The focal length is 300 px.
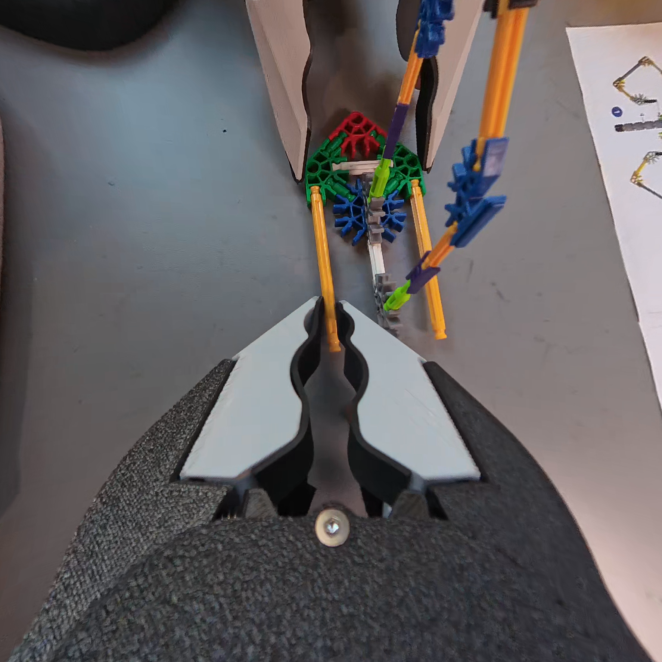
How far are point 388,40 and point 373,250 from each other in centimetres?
13.2

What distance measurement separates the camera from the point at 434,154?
0.518ft

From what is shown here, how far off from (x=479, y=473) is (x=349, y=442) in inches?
1.22

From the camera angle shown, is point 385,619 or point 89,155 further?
point 89,155

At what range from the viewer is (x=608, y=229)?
175mm

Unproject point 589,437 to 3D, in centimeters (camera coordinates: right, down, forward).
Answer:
(13.6, 5.6, 15.7)

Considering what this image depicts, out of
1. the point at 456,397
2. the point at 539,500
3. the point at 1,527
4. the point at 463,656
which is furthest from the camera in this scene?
the point at 1,527

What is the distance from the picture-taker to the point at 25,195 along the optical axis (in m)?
0.149

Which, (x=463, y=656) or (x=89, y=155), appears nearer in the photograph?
(x=463, y=656)

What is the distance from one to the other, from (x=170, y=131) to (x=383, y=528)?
0.658ft

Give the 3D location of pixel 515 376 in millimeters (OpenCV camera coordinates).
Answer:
(98, 24, 159)

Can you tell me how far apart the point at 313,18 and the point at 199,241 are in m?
0.149

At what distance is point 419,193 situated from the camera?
160 mm

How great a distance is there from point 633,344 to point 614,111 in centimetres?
14.3

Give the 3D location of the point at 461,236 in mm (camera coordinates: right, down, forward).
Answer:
(34, -25, 79)

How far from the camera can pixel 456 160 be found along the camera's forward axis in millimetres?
173

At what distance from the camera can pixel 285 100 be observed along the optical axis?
5.17 inches

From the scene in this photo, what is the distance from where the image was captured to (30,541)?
129mm

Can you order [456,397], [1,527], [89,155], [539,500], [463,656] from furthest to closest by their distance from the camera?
[89,155] > [1,527] > [456,397] > [539,500] > [463,656]

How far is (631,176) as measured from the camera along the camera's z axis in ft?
0.592

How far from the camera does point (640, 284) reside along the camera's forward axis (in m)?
0.171

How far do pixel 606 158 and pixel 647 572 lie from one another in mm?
228

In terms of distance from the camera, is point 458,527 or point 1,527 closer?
point 458,527
